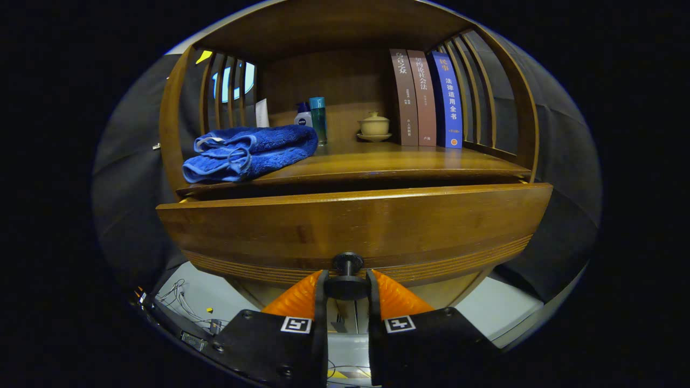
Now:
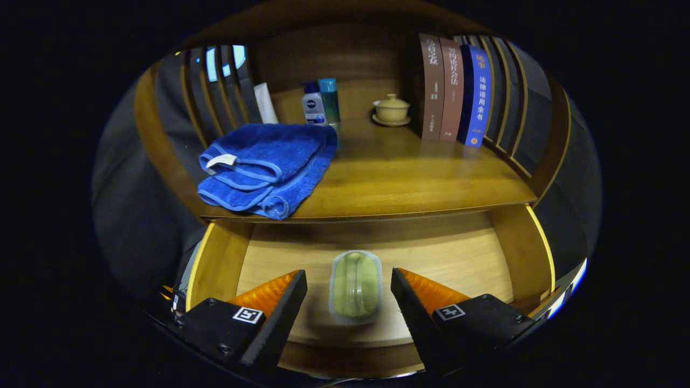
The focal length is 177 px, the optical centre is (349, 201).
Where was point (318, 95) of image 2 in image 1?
[308, 113]
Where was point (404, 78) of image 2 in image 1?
[386, 100]
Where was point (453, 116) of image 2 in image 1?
[428, 119]
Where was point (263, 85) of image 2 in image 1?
[263, 101]
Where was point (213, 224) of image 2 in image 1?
[186, 198]
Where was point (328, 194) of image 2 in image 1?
[296, 168]
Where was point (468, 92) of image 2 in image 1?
[438, 95]
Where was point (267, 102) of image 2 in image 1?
[264, 116]
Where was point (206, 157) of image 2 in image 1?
[199, 139]
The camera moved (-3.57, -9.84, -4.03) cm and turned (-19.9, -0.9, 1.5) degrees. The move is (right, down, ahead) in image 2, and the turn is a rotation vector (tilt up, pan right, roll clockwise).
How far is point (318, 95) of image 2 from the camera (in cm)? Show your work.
Same point in image 1: (308, 113)
Lens distortion: too large to triangulate
Estimated depth ≈ 32.1 cm
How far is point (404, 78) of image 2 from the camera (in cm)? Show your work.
Same point in image 1: (386, 100)
Lens distortion: too large to triangulate
Estimated depth ≈ 31.5 cm
